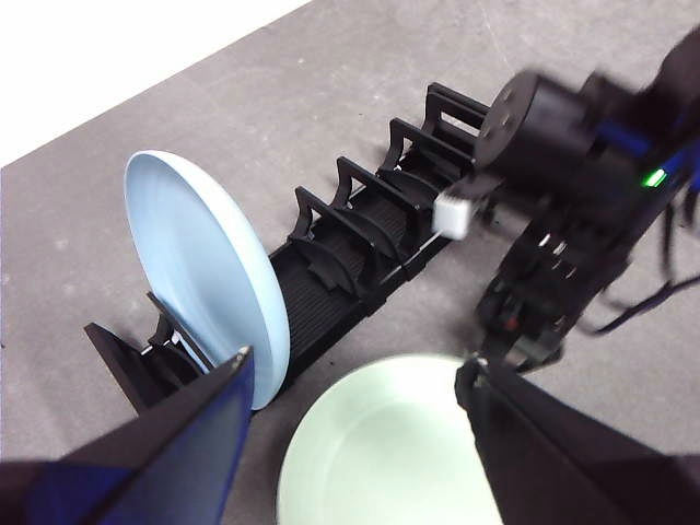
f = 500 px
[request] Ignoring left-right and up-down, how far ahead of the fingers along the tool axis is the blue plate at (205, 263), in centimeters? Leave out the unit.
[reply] 25.3
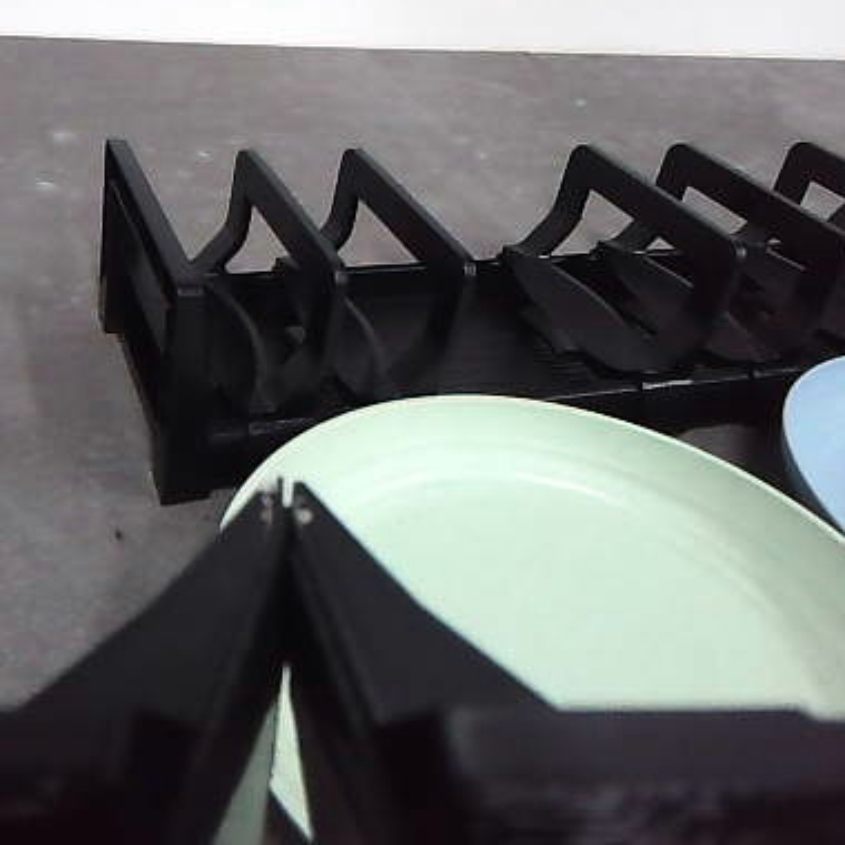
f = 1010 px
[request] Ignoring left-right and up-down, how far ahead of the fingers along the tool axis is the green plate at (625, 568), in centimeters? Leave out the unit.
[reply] 15.6
